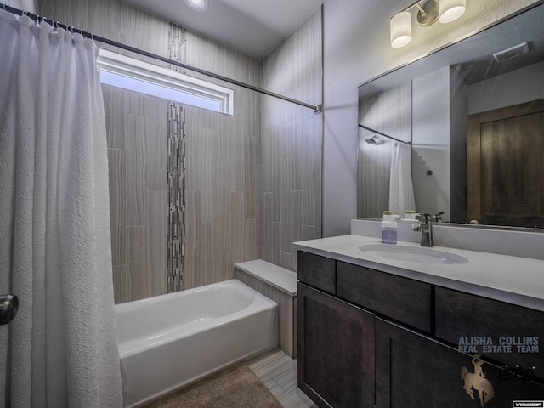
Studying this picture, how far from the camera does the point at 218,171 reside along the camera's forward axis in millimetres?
2199

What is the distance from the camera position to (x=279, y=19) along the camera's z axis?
194 centimetres

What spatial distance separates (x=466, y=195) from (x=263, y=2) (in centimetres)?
197

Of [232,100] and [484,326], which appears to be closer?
[484,326]

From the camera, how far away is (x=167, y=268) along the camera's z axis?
195 cm

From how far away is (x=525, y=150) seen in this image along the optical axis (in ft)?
3.02

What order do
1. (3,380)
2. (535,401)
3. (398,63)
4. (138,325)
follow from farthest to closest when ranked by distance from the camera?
1. (138,325)
2. (398,63)
3. (3,380)
4. (535,401)

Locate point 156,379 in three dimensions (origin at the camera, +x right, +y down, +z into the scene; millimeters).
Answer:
(-659, 1004, 1276)

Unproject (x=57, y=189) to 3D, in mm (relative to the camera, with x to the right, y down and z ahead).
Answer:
(-927, -61, 964)

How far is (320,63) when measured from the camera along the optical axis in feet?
6.05

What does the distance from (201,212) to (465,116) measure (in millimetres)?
1970

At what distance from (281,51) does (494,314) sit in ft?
8.14

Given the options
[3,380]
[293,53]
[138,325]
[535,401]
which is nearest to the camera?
[535,401]

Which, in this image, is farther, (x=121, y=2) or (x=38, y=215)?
(x=121, y=2)

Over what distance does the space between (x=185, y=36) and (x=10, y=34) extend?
140 centimetres

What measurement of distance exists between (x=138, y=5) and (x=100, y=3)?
26cm

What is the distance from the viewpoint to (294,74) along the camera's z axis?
2.08m

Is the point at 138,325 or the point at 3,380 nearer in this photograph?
the point at 3,380

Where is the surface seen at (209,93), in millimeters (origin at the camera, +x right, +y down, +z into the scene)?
(-631, -1111, 2254)

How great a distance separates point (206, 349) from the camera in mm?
1431

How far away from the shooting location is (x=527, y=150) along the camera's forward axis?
0.92 meters

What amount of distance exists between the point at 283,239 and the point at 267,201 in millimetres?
458

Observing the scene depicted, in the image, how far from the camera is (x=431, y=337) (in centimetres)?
71
